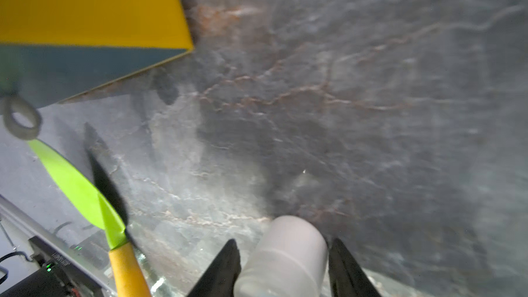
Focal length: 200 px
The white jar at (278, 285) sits 22 millimetres from the gripper's fingertips.
